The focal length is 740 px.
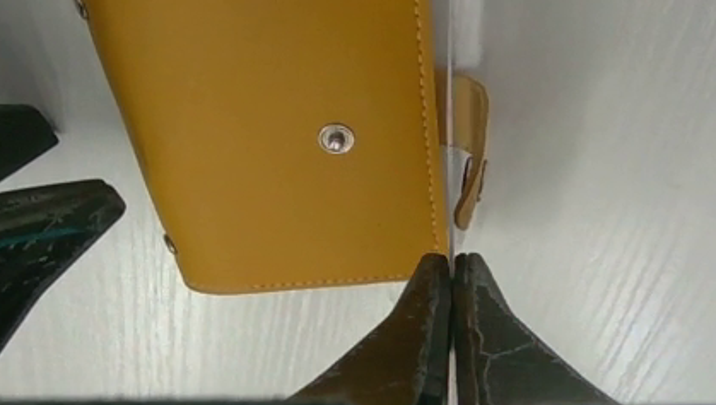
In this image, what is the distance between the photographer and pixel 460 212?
7.88 inches

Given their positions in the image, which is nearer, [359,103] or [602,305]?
[359,103]

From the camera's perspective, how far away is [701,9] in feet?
0.54

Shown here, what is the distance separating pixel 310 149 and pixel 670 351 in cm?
14.4

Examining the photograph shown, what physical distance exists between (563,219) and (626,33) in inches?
2.37

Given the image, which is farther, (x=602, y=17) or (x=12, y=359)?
(x=12, y=359)

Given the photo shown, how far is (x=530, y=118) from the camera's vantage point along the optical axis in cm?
19.0

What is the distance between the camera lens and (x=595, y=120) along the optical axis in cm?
18.8

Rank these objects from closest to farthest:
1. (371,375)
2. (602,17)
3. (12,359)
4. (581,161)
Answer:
(371,375) → (602,17) → (581,161) → (12,359)

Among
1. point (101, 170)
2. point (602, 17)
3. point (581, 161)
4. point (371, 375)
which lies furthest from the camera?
point (101, 170)

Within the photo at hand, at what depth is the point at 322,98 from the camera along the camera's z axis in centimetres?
17.8

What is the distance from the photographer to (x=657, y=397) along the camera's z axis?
256 millimetres

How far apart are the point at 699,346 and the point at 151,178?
0.18 m

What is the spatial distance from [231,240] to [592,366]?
13.0 centimetres

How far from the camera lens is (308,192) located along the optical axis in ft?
0.64

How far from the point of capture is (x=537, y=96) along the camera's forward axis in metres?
0.19

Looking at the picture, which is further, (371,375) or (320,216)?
(320,216)

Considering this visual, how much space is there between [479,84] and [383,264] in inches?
2.30

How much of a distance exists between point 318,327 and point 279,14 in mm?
118

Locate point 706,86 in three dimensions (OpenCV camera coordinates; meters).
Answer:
(0.089, -0.030, 0.178)

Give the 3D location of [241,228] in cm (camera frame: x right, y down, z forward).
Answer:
(-3.1, 0.7, 20.5)

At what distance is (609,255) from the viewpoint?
0.22 m

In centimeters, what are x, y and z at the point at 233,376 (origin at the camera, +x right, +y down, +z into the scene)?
(-4.3, 6.1, 27.0)
